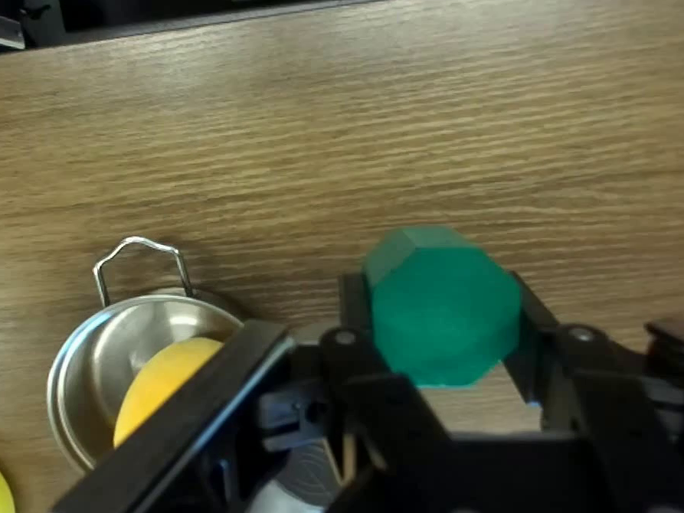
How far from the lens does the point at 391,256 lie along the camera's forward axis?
0.16 metres

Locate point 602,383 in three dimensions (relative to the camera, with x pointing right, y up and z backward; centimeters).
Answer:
(4.8, -2.3, -10.4)

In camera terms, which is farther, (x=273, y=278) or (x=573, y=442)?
(x=273, y=278)

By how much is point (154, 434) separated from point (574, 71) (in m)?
0.22

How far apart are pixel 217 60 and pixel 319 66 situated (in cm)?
4.3

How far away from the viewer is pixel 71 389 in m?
0.24

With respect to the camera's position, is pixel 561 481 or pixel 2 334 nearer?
pixel 561 481

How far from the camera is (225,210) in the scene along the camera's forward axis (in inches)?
9.96

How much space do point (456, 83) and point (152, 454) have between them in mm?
200

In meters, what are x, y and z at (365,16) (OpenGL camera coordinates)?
(0.010, 0.100, -0.233)

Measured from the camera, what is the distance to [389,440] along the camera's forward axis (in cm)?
8.8

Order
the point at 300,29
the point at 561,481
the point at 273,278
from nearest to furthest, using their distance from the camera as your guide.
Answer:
the point at 561,481
the point at 300,29
the point at 273,278

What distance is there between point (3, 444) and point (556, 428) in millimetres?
272

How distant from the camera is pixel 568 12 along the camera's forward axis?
0.23 metres

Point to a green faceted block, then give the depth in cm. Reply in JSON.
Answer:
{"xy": [451, 318], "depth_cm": 14.7}

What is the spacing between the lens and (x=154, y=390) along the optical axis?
8.04 inches

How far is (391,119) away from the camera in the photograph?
24.3 cm

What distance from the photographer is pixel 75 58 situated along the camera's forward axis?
236 millimetres
